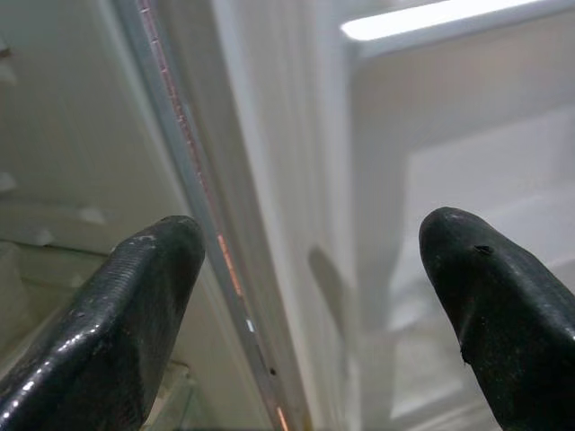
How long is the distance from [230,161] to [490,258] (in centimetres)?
18.9

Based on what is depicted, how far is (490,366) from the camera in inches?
2.80

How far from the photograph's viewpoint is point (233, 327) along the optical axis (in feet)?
1.128

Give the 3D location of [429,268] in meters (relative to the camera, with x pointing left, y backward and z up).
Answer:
(-0.036, -0.095, -0.014)

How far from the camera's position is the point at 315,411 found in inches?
16.30

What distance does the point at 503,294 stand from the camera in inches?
2.61

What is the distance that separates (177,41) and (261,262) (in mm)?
159

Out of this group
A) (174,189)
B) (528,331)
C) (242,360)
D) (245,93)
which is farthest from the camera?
(242,360)

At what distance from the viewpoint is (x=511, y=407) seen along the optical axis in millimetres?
66

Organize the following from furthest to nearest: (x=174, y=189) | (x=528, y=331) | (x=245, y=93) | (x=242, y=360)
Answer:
1. (x=242, y=360)
2. (x=174, y=189)
3. (x=245, y=93)
4. (x=528, y=331)

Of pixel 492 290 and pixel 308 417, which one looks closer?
pixel 492 290

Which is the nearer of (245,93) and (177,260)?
(177,260)

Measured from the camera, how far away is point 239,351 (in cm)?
37.2

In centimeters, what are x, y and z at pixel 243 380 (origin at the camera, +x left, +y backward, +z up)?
(5.5, -41.2, -18.6)

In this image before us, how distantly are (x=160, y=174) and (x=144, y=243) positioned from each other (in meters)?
0.176

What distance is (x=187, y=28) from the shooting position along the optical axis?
0.192 meters

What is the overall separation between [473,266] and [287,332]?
0.274 metres

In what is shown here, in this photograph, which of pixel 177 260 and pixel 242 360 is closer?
pixel 177 260

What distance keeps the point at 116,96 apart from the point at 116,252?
0.555 ft

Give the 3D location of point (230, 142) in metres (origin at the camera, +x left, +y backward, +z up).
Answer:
(0.038, -0.226, 0.045)

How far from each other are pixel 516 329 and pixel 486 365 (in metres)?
0.013

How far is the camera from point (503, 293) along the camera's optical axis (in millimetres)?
66

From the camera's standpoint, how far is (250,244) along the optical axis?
0.906 feet
